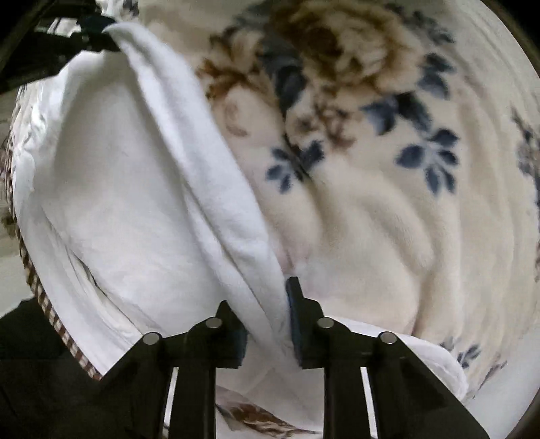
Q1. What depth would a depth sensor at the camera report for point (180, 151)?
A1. Point (180, 151) appears at a camera distance of 83 mm.

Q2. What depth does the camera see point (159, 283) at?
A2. Point (159, 283) has a depth from the camera of 119 mm.

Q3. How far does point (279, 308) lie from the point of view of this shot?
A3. Point (279, 308) is at a depth of 94 mm.

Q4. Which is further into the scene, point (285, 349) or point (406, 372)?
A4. Comparing point (285, 349) with point (406, 372), the object at greater depth is point (285, 349).

